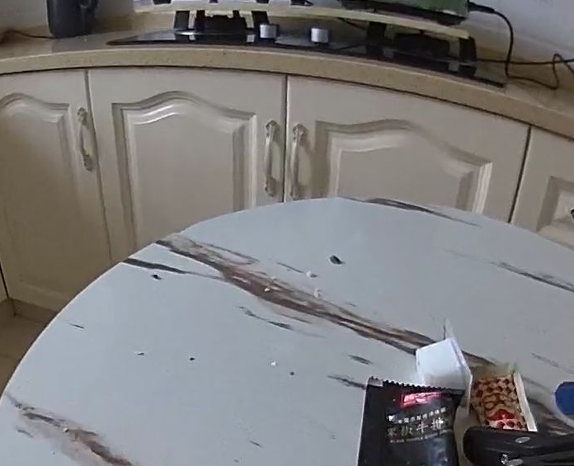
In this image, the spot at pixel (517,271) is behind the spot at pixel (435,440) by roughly 19.2 centimeters.
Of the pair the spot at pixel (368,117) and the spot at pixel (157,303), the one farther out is the spot at pixel (368,117).
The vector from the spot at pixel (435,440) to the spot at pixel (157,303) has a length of 18.9 centimeters.
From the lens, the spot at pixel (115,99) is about 97.6 centimeters away.
